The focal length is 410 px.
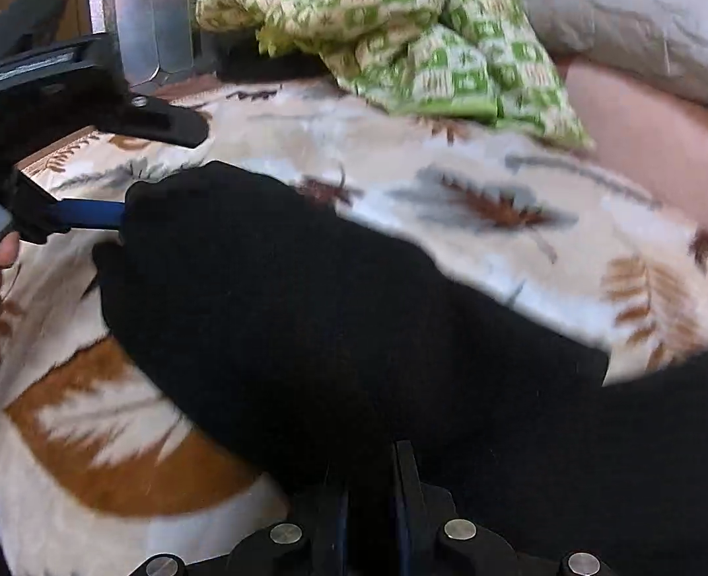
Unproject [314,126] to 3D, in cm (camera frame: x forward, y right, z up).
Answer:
(37.0, -3.8, 15.6)

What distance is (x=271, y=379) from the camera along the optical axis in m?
0.154

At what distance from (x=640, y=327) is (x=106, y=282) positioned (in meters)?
0.346

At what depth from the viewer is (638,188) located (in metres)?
0.428

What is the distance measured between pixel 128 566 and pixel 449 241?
0.264 metres

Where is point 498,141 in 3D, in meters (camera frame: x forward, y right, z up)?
(0.440, 0.167, 0.178)

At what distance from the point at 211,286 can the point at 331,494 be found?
12.7 cm

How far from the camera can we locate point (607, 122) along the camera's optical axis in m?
0.465

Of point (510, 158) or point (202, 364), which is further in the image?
point (510, 158)

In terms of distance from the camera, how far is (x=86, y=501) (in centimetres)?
12.6

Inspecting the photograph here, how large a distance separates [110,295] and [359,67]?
0.499 metres

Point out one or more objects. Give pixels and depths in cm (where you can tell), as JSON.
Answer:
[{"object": "green patterned cloth", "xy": [409, 12], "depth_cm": 44.5}, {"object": "pink sheet", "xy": [687, 157], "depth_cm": 39.7}, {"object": "bed blanket", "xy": [106, 422], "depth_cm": 15.5}, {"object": "grey pillow", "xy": [687, 45]}]

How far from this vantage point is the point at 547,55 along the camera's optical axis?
451 millimetres

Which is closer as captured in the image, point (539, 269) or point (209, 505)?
point (209, 505)

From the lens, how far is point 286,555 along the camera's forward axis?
64 mm

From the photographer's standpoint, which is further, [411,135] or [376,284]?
[411,135]

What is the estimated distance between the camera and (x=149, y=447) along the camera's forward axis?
5.81 inches

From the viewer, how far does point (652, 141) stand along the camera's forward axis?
42.8 cm
